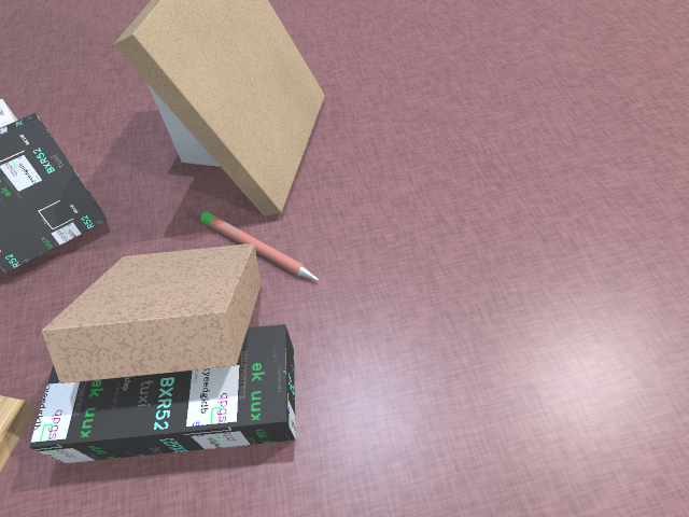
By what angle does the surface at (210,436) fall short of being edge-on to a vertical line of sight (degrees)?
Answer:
0 degrees.
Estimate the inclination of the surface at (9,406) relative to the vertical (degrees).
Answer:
90 degrees.
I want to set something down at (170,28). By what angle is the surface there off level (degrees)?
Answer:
66 degrees.
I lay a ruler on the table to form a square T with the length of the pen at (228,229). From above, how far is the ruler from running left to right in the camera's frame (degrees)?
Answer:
51 degrees.
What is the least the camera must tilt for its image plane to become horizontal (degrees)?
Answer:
36 degrees.
